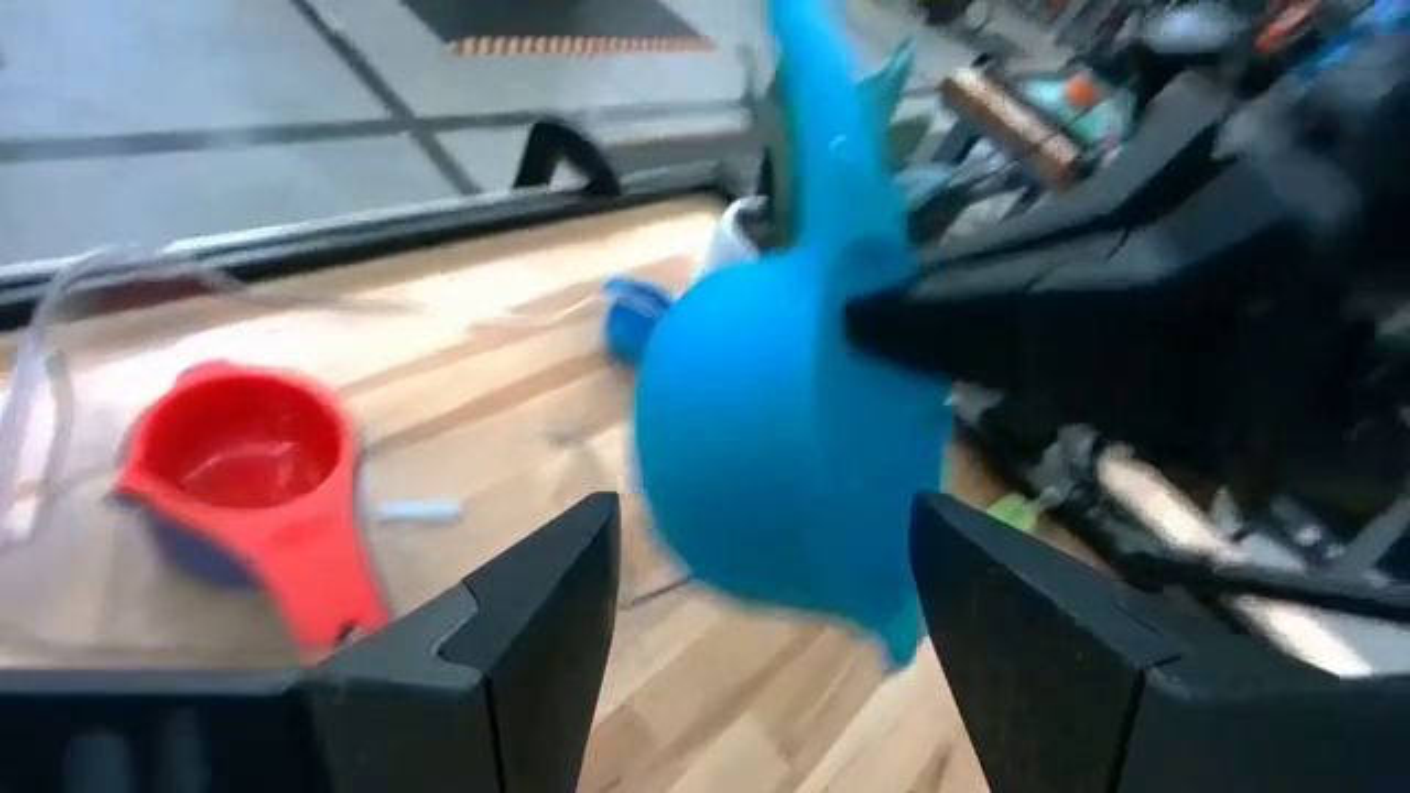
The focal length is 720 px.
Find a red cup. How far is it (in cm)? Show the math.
Position in the image: (243, 452)
Edges: (151, 408), (367, 553)
Apparent size = √((367 − 151)² + (553 − 408)²) = 260 px
Actual size ≈ 10.8 cm
Depth = focal length × actual size ÷ apparent size = 720 × 10.8 ÷ 260 = 29.9 cm
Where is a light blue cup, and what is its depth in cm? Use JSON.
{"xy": [789, 430], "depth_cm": 12.2}
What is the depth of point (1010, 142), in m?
1.521
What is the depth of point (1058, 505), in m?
0.598
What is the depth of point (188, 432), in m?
0.306
